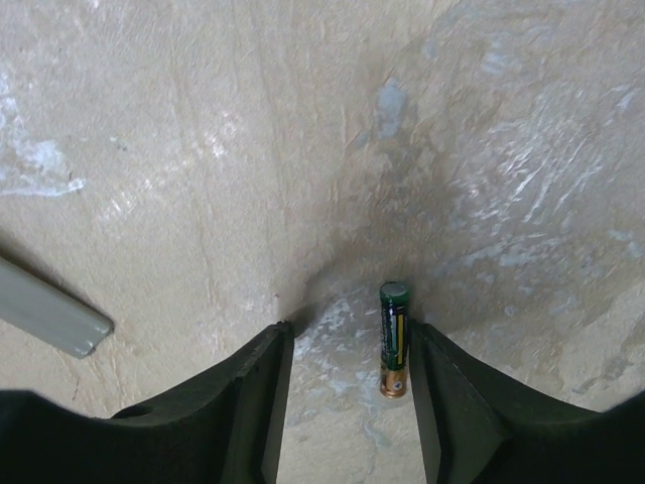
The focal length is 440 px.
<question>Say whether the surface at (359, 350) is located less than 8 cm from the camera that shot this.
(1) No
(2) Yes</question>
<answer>1</answer>
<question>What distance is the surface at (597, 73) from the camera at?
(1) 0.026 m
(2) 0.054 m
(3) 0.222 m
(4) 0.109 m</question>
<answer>4</answer>
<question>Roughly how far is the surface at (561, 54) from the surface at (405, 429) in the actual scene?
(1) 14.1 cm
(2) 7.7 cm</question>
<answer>1</answer>
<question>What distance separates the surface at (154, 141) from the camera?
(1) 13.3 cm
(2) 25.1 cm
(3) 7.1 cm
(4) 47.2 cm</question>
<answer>1</answer>
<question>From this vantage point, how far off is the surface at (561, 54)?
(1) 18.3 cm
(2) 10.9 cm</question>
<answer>2</answer>
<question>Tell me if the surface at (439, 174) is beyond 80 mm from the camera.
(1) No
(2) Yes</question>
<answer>2</answer>
